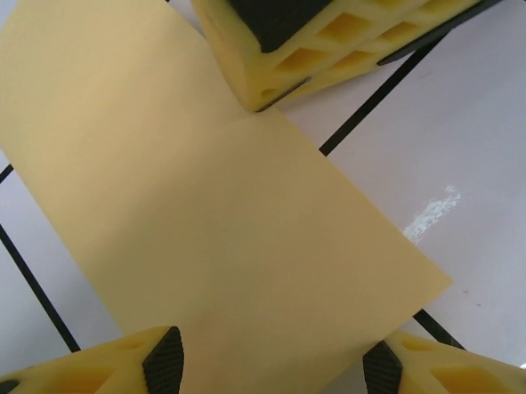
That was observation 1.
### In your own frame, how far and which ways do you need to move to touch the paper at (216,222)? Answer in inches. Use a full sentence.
Your fingertips get to the paper at (216,222) if you move the hand 0.8 inches to the left, 0.6 inches up and 1.6 inches forward.

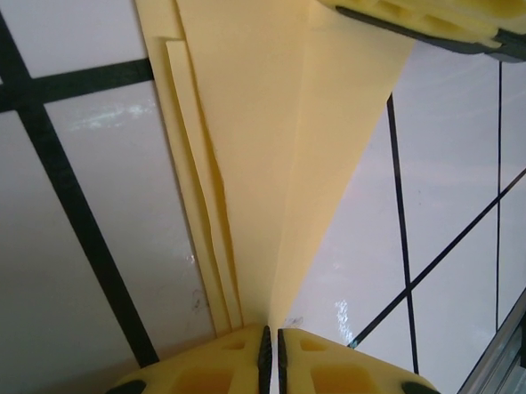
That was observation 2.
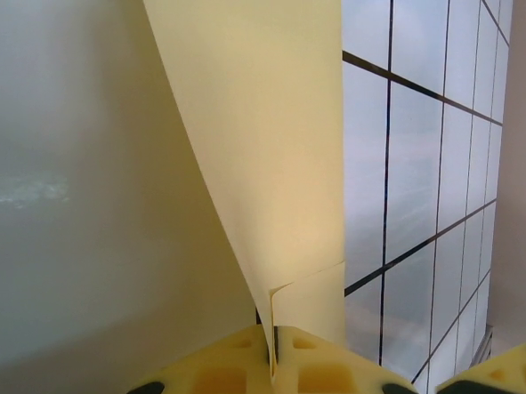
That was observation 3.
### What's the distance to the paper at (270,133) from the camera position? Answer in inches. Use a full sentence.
From the viewpoint of this photo, the paper at (270,133) is 4.3 inches away.

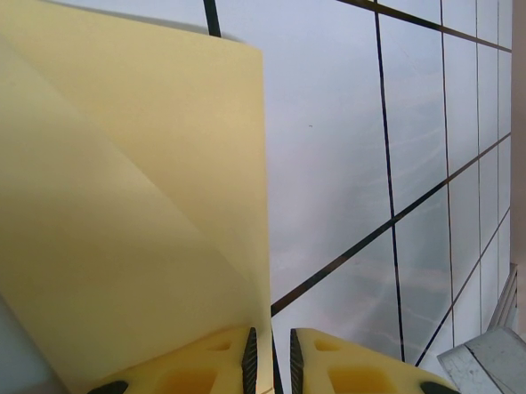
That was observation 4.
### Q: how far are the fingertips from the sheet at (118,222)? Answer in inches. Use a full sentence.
Right now, the sheet at (118,222) is 2.0 inches from the gripper tips.

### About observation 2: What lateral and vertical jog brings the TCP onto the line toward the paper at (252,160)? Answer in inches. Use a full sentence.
Lining up the fingers on the paper at (252,160) means moving them 0.2 inches to the left and 1.8 inches up.

